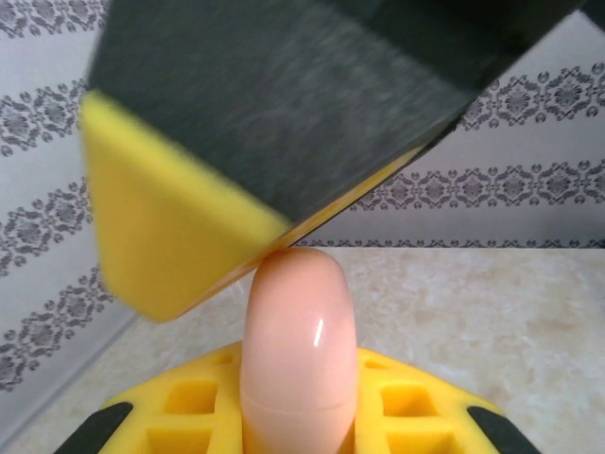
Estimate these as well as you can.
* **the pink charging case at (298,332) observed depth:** 60 millimetres
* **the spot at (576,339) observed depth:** 400 millimetres
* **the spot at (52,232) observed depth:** 537 millimetres
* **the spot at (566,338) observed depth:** 403 millimetres
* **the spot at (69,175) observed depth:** 560 millimetres
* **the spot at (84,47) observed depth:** 582 millimetres
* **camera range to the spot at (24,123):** 503 millimetres
